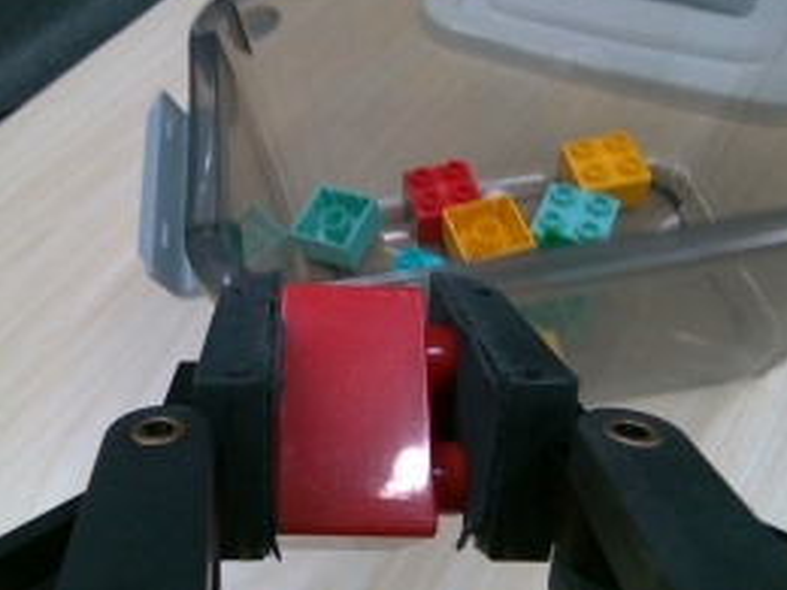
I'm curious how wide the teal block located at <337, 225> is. roughly 0.037 metres
